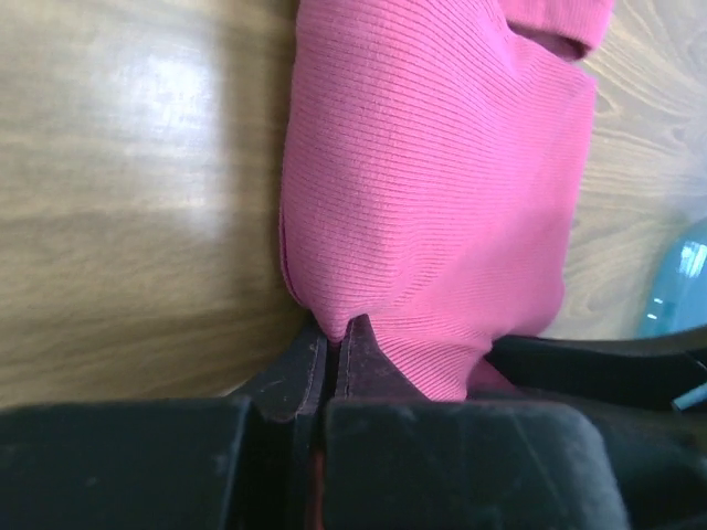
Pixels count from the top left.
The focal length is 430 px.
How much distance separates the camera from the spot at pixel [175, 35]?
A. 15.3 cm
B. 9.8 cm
B

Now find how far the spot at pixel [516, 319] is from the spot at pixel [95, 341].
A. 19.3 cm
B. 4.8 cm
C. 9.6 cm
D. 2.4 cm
A

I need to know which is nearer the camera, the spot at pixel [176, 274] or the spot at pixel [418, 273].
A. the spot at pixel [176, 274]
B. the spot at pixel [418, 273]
A

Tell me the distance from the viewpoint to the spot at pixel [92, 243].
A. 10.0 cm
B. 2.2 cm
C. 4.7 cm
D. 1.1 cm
A

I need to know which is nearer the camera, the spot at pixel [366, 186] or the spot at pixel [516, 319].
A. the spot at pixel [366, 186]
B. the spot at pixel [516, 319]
A

